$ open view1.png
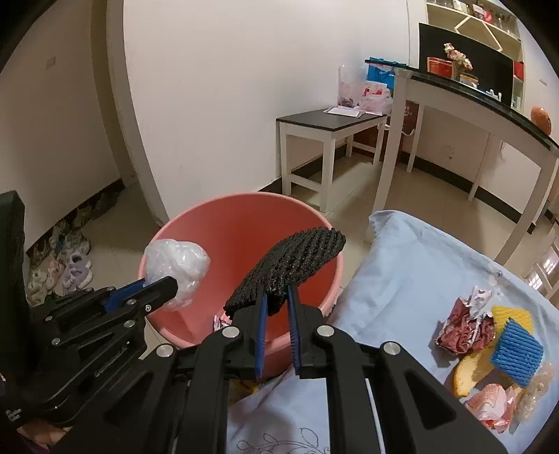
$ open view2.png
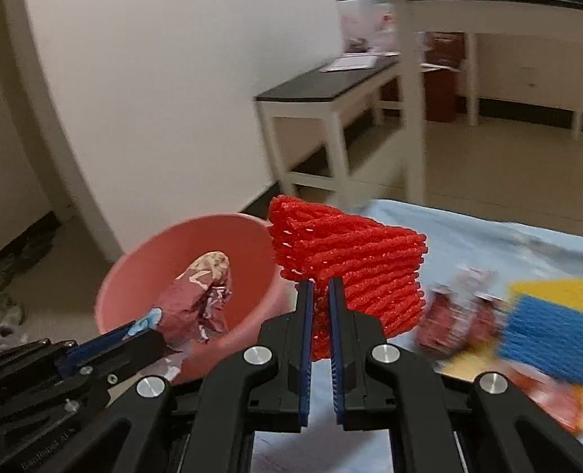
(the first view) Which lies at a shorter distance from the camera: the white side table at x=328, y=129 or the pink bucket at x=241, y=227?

the pink bucket

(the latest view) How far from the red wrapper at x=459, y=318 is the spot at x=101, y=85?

about 86.2 centimetres

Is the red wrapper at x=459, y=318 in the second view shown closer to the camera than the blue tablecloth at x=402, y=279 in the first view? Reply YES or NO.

NO

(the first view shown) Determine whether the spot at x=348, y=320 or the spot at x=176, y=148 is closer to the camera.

the spot at x=348, y=320

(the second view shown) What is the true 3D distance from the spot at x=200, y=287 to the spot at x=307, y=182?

about 107.2 centimetres

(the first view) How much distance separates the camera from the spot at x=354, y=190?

about 125.3 centimetres

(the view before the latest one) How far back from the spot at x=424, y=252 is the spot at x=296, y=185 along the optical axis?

about 103.8 centimetres

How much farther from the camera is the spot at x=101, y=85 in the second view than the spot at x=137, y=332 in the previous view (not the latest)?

61.0 centimetres

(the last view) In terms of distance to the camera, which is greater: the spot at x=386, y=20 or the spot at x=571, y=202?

the spot at x=386, y=20

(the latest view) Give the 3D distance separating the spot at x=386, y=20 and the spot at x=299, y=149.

about 90.4 centimetres

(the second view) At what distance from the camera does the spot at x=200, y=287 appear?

about 19.8 centimetres

